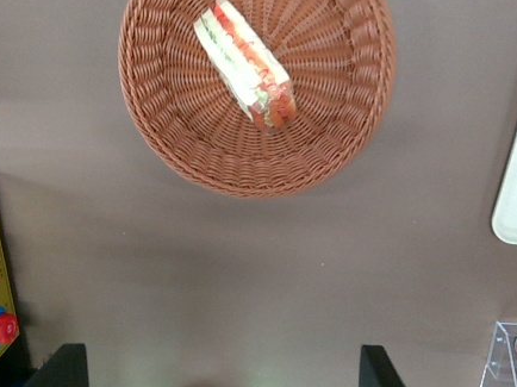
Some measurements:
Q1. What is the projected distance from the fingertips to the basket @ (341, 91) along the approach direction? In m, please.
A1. 0.404 metres

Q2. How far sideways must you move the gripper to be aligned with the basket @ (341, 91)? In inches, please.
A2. Right by 4.2 inches

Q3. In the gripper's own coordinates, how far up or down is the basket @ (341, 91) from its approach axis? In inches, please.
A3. Up by 4.7 inches

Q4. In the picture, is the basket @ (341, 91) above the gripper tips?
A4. Yes

